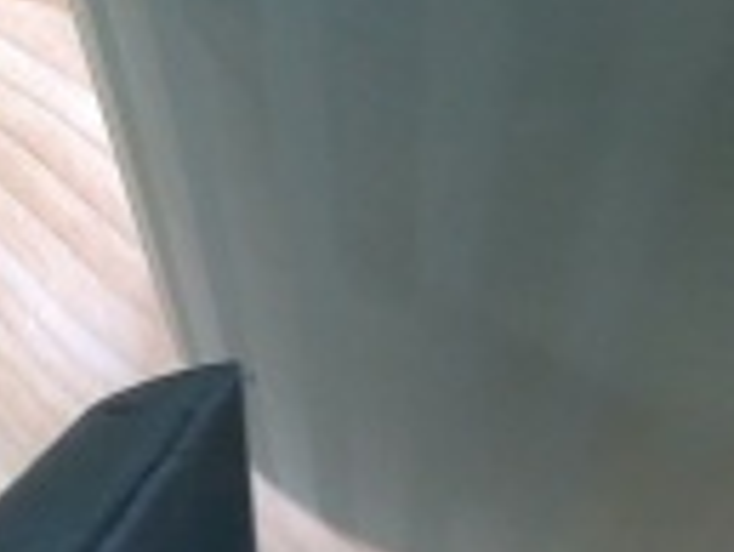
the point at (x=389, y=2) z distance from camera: 0.12 metres
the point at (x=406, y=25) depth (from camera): 0.12 metres
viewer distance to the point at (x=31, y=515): 0.08 metres
